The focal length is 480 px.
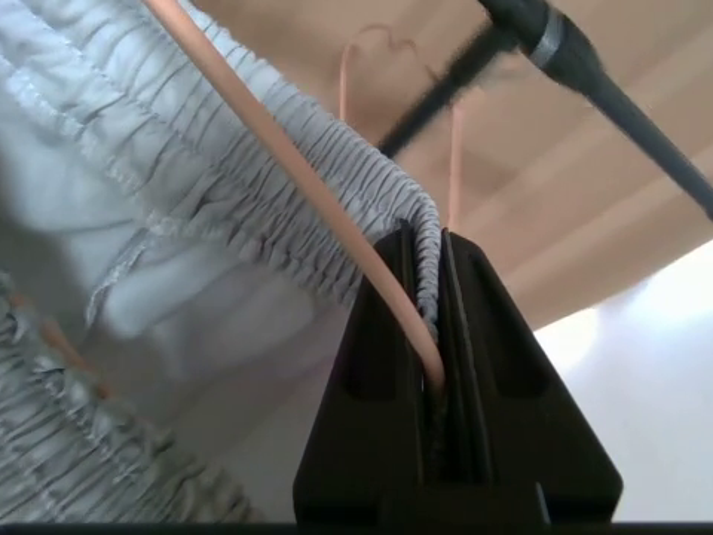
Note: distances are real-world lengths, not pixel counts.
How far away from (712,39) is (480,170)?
32.1cm

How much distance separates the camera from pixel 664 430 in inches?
28.46

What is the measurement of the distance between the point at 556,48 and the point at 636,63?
1.291 ft

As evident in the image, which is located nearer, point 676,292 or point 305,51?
point 305,51

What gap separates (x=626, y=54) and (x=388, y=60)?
287 millimetres

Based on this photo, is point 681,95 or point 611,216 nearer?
point 681,95

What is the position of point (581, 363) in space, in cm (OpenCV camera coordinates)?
(44.3, 18.8, 91.7)

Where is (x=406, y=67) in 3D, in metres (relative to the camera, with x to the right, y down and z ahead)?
(0.063, -0.245, 0.591)

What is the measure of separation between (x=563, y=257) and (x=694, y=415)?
1.093 ft

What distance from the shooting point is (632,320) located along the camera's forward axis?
2.866 ft

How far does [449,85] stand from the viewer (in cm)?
31.1

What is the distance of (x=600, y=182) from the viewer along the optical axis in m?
0.728

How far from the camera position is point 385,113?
0.645 m

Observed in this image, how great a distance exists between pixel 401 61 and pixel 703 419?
2.212ft

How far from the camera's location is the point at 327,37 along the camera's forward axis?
1.871 ft

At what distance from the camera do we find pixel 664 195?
2.422 feet

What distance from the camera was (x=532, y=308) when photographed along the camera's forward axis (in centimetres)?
102.4

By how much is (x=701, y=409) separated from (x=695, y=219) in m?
0.302

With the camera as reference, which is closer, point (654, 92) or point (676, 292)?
point (654, 92)

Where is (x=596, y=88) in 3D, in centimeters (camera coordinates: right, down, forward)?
(15.2, -11.3, 29.5)

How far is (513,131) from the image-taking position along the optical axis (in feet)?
2.187
